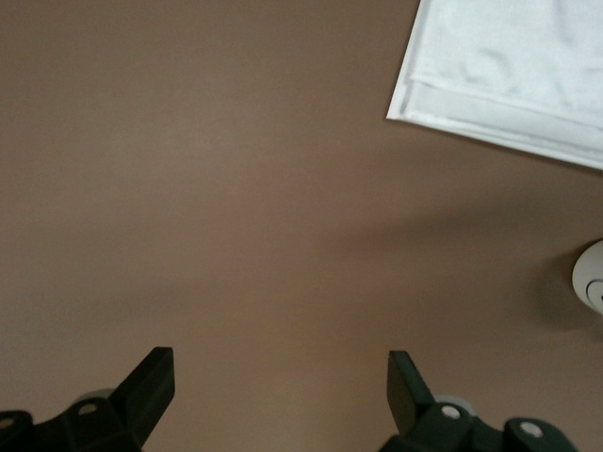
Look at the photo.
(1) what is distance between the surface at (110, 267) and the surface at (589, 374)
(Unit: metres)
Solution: 0.607 metres
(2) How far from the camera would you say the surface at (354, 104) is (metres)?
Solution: 0.389 metres
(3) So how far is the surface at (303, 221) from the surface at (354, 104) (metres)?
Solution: 0.140 metres
